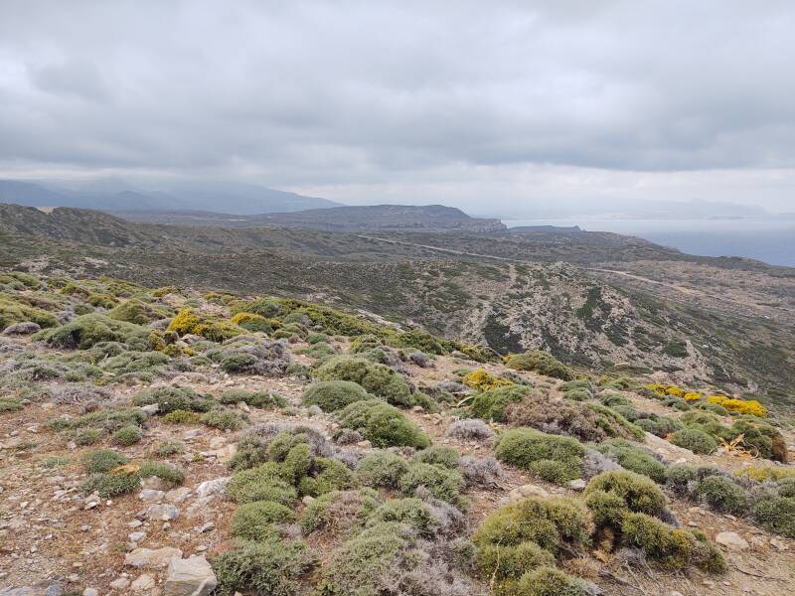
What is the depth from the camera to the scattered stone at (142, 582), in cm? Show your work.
Edge pixels: (130, 587), (154, 579)
Real size parallel to the image plane ≈ 25.7 cm
Size in the image = √((154 − 130)² + (587 − 579)²) = 25 px
Focal length ≈ 410 px
Depth = focal length × real size ÷ size in the image = 410 × 25.7 ÷ 25 = 421.5 cm
